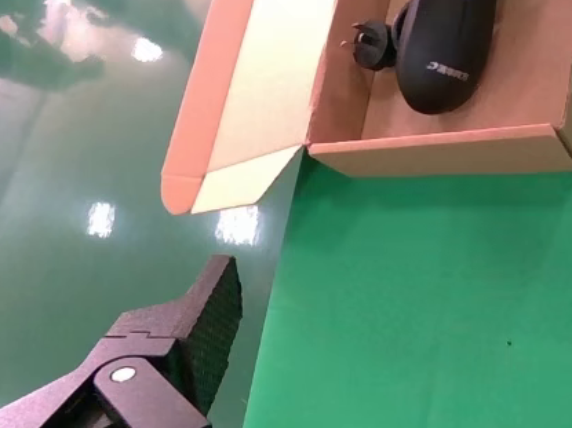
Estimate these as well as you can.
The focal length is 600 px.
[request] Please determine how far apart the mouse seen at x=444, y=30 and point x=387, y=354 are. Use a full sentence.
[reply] A straight line from the mouse seen at x=444, y=30 to point x=387, y=354 would be 220 millimeters long.
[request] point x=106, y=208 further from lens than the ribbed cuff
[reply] I don't see any ribbed cuff in this image.
